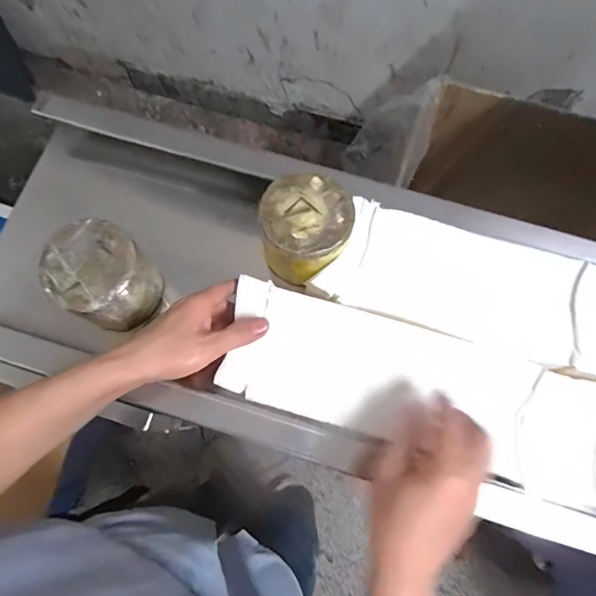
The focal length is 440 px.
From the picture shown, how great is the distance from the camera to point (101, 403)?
0.376 m

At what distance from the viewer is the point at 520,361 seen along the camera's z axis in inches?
16.85

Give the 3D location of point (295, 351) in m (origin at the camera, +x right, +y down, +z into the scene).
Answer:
(-0.002, 0.054, 0.444)

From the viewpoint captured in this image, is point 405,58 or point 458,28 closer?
point 458,28

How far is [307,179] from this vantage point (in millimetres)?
445

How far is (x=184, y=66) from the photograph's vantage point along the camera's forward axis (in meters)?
1.407

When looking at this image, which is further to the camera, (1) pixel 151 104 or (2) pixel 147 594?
(1) pixel 151 104

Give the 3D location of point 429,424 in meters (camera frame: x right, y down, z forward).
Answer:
(0.112, 0.108, 0.374)

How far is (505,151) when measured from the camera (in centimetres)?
80.6

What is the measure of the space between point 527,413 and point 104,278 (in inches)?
16.67

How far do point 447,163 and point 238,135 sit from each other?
0.954 m

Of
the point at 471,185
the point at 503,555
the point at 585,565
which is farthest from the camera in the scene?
the point at 503,555

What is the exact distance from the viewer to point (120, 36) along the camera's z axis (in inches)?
53.78

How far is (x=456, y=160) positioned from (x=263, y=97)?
787 mm

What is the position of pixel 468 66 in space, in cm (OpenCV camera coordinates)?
(43.6, -59.3, 112.1)

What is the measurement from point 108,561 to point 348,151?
948mm

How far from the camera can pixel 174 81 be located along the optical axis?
58.49 inches

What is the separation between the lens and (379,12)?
1070 millimetres

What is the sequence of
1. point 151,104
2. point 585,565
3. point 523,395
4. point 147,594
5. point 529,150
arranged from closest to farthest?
point 147,594
point 523,395
point 529,150
point 585,565
point 151,104

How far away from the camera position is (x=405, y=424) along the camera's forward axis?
0.390 m

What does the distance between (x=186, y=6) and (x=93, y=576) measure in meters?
1.336

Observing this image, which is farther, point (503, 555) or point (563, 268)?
point (503, 555)

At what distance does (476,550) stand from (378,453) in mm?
1033
